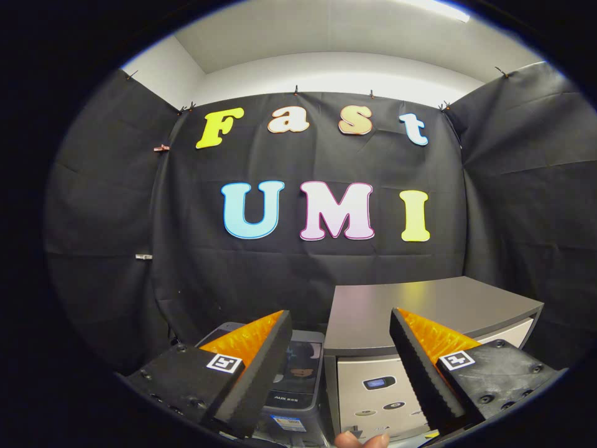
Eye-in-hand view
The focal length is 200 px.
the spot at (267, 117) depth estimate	95.4 centimeters
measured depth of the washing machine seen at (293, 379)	33.9 centimeters
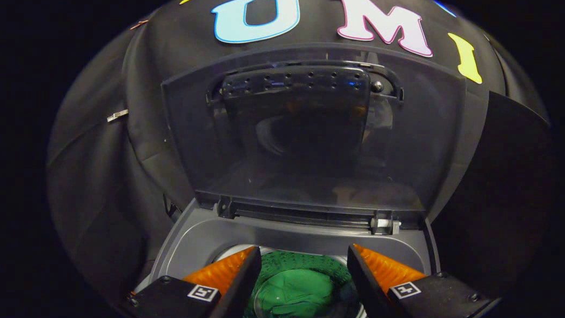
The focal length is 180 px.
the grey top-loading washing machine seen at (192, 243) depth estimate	20.0 centimeters
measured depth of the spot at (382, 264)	8.5 centimeters
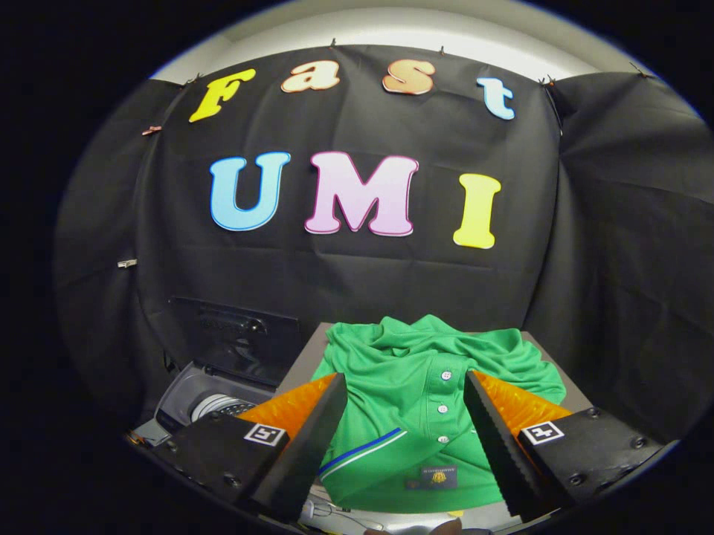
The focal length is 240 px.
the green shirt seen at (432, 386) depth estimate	20.5 centimeters
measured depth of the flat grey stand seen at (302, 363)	29.4 centimeters
